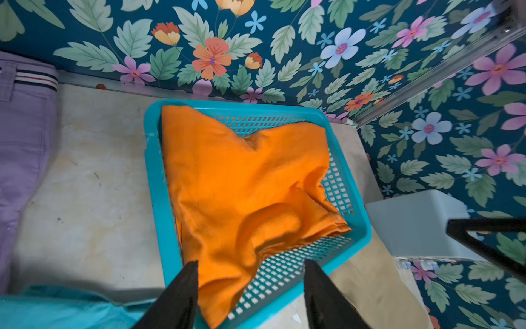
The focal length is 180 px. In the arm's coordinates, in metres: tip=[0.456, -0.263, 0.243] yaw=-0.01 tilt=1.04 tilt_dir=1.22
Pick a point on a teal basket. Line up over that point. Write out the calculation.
Teal basket: at (274, 288)
Going straight down, the gripper lands at: (182, 267)
Gap right in the image ≈ 0.096 m
Gap up in the image ≈ -0.022 m
Image right, in the arm's axes = (cos(yaw), sin(yaw)) = (cos(-0.01), sin(-0.01)) = (1.000, -0.010)
Image up, in the arm's axes = (-sin(yaw), cos(yaw)) = (0.010, 1.000)
Move = gap right × image right + gap up × image up = 0.096 × (1.000, -0.010) + (-0.022) × (0.010, 1.000) = (0.096, -0.023) m
New position = tip + move = (0.456, -0.263) + (0.096, -0.023) = (0.552, -0.286) m
Length of the move = √(0.096² + (-0.023)²) = 0.099 m
Lined up already (within 0.02 m)? 0.099 ≥ 0.02, so no
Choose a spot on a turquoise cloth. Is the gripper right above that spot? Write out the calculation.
Turquoise cloth: at (48, 306)
Going straight down, the gripper lands at: (182, 267)
Gap right in the image ≈ -0.123 m
Gap up in the image ≈ -0.031 m
Image right, in the arm's axes = (cos(yaw), sin(yaw)) = (cos(-0.01), sin(-0.01)) = (1.000, -0.010)
Image up, in the arm's axes = (-sin(yaw), cos(yaw)) = (0.010, 1.000)
Move = gap right × image right + gap up × image up = -0.123 × (1.000, -0.010) + (-0.031) × (0.010, 1.000) = (-0.123, -0.030) m
New position = tip + move = (0.456, -0.263) + (-0.123, -0.030) = (0.333, -0.293) m
Length of the move = √((-0.123)² + (-0.030)²) = 0.127 m
Lined up (within 0.02 m)? 0.127 ≥ 0.02, so no
